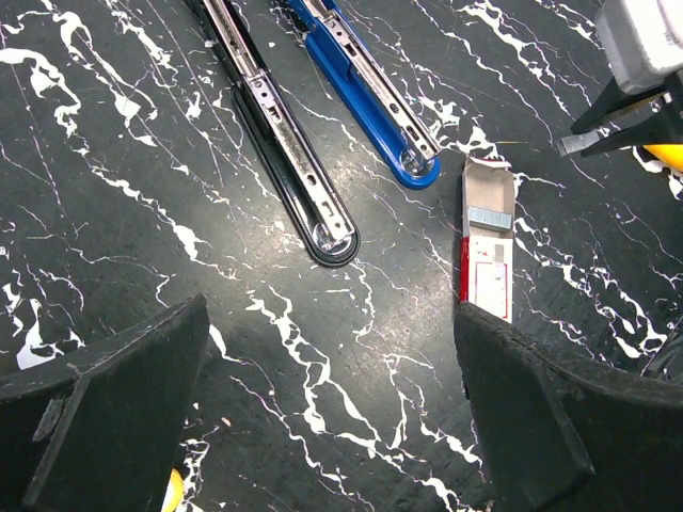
Question: Is the box near [487, 242] left or right of the robot hand?
Answer: Right

Question: Would the box near [487, 242] remain out ahead of the end effector after it moves 3 in forward? (yes/no)
Answer: Yes

